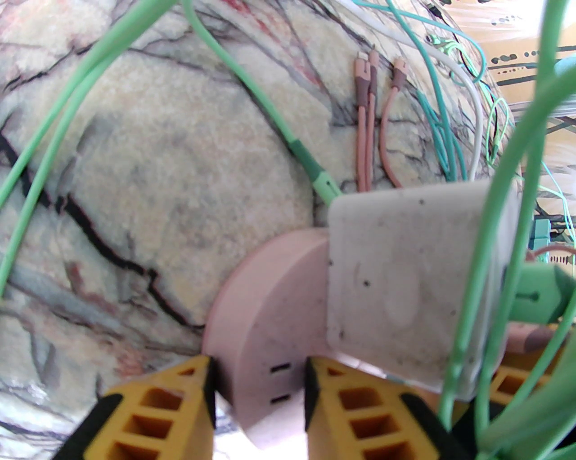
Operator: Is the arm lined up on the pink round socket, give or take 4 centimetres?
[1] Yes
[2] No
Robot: [1] Yes
